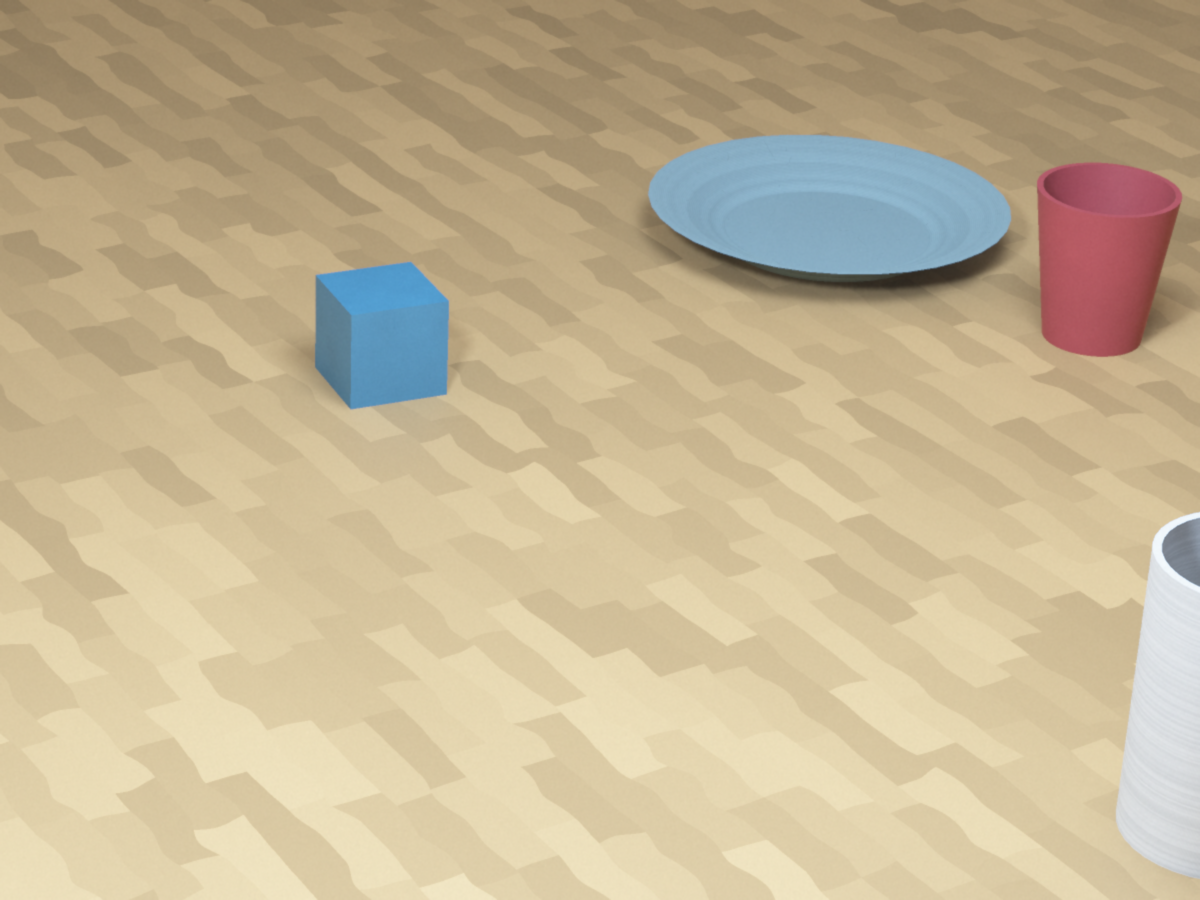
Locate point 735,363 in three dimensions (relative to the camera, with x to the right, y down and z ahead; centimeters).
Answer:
(6.3, -4.0, 150.1)

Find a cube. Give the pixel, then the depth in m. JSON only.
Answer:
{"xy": [381, 335], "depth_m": 1.430}

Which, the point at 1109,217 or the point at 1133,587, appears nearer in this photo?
the point at 1133,587

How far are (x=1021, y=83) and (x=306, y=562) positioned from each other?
702 millimetres

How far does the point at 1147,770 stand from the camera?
1.14 metres

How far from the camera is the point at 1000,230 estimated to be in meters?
1.61

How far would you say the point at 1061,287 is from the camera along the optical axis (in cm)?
151.4

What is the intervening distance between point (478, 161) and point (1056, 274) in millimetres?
350

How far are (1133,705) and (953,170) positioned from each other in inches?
23.06

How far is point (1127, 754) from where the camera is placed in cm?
115.1

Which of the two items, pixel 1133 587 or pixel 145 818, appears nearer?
pixel 145 818

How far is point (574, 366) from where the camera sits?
1.49 meters

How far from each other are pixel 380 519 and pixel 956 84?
0.63 metres

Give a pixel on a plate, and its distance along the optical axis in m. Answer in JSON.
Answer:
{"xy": [829, 206], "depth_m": 1.667}

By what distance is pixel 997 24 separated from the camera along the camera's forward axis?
76.67 inches

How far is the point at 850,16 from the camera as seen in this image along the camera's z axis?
1.95 meters

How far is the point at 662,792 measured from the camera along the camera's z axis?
117.1 centimetres

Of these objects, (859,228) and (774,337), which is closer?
(774,337)

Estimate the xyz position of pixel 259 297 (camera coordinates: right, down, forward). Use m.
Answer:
(-0.163, -0.073, 1.544)
